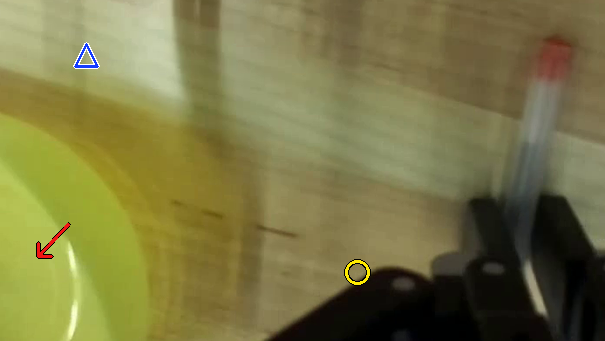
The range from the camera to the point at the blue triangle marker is 18.3cm.
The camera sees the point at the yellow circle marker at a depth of 18.0cm.
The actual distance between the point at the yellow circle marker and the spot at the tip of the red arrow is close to 8.9cm.
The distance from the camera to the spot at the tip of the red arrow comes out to 19.3cm.
